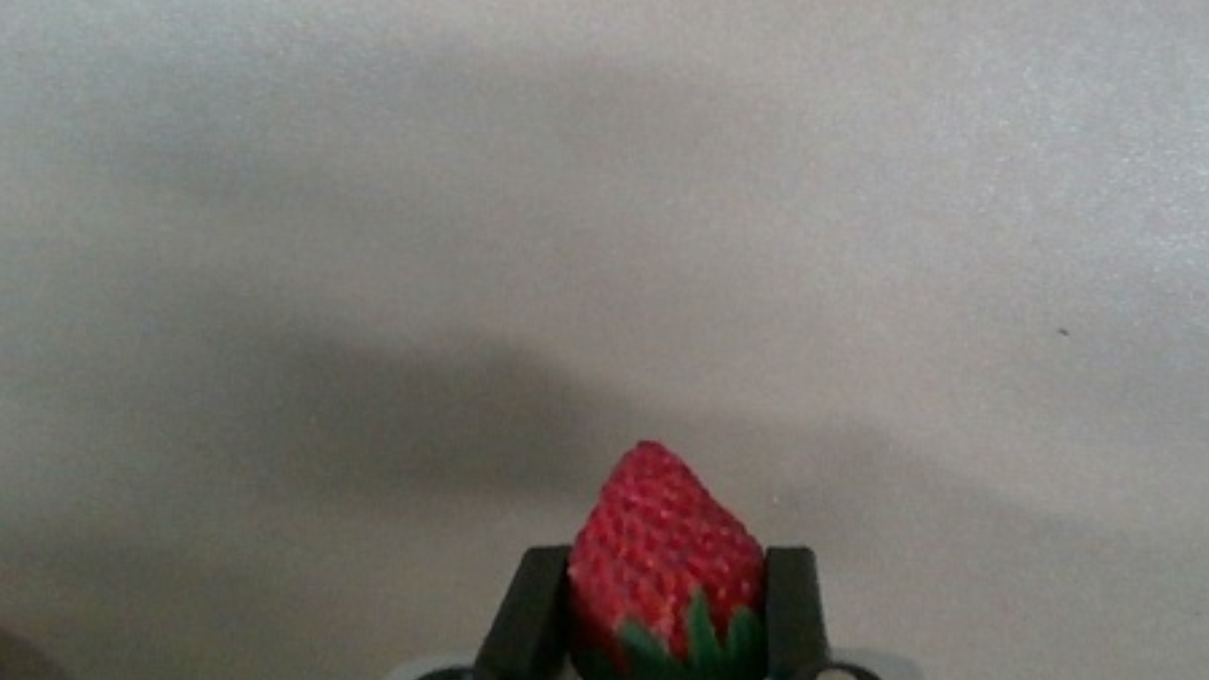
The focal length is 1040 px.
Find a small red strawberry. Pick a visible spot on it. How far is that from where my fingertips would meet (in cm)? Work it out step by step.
Where the fingertips would meet: pixel (669, 600), depth ≈ 16.4 cm
Small red strawberry: pixel (656, 549), depth ≈ 14.3 cm
Forward = object depth - fingertip depth = 14.3 - 16.4 = -2.1 cm
Right of the fingertips ≈ 0.0 cm
Down from the fingertips ≈ -1.5 cm
Straight-line distance = √(forward² + right² + down²) = √((-2.1)² + 0.0² + (-1.5)²) = 2.6 cm
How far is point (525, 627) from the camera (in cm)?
13.3
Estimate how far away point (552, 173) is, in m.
0.223
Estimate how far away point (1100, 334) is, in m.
0.221
